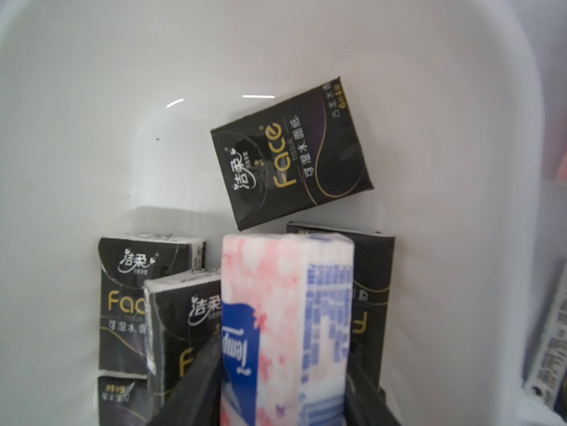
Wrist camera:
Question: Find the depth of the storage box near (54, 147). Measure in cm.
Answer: Roughly 9.8 cm

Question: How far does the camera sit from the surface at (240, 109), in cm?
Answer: Roughly 12.7 cm

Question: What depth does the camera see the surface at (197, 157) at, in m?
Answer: Roughly 0.131 m

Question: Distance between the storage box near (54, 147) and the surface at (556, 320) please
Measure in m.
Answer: Roughly 0.232 m

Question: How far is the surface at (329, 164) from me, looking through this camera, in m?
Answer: Roughly 0.103 m

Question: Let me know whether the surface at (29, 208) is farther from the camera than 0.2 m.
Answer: No

